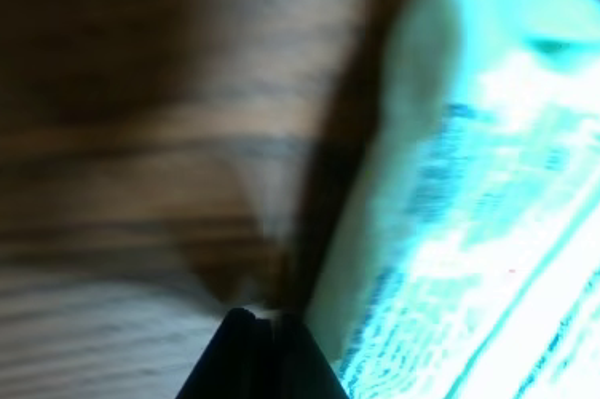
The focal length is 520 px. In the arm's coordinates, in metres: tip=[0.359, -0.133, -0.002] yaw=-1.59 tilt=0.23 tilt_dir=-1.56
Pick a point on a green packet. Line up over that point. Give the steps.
Green packet: pixel (552, 237)
Spot straight below the gripper: (252, 310)
Offset right in the image ≈ 0.051 m
Offset up in the image ≈ 0.020 m
Image right, in the arm's axes = (cos(yaw), sin(yaw)) = (cos(-1.59), sin(-1.59)) = (-0.019, -1.000)
Image up, in the arm's axes = (-sin(yaw), cos(yaw)) = (1.000, -0.019)
Move = offset right * image right + offset up * image up = 0.051 * (-0.019, -1.000) + 0.020 * (1.000, -0.019) = (0.019, -0.051) m
Goal = tip + move = (0.359, -0.133) + (0.019, -0.051) = (0.378, -0.184) m
Distance to move = sqrt(0.019^2 + (-0.051)^2) = 0.054 m
Lined up to begin with (within 0.02 m)? 0.054 >= 0.02, so no
